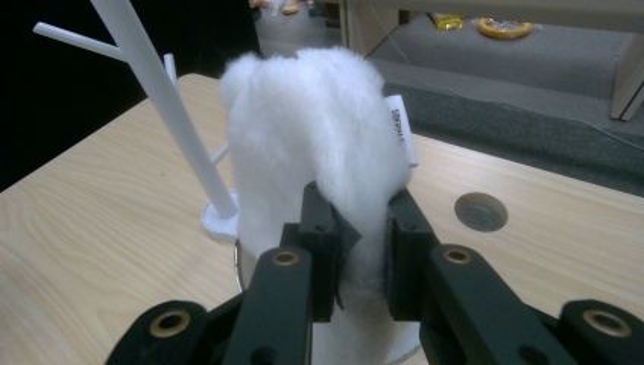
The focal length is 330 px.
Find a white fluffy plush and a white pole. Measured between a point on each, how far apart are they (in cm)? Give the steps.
White fluffy plush: at (312, 131), depth ≈ 9.3 cm
White pole: at (143, 64), depth ≈ 22.4 cm
Difference in the image plane ≈ 13.6 cm
Depth difference = 22.4 - 9.3 = 13.1 cm
Total distance = √(difference in the image plane² + depth difference²) = √(13.6² + 13.1²) = 18.9 cm
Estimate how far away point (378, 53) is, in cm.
190.8
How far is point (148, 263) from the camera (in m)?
0.338
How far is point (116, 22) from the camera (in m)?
0.203
